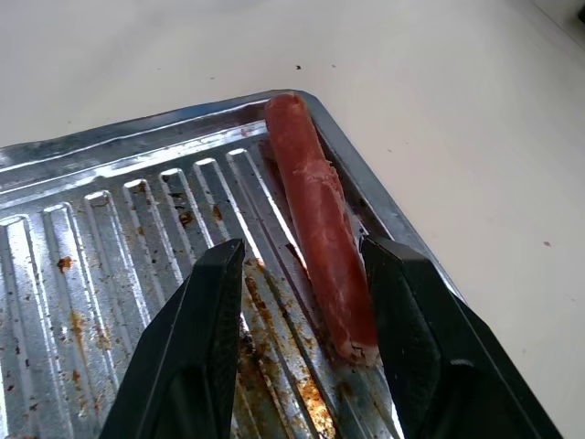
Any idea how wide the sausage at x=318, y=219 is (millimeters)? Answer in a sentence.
The sausage at x=318, y=219 measures 17 mm across.
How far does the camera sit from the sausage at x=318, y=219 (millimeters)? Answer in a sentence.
From the viewpoint of this photo, the sausage at x=318, y=219 is 112 mm away.
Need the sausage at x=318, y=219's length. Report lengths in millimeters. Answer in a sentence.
Based on the photo, the length of the sausage at x=318, y=219 is estimated at 101 mm.
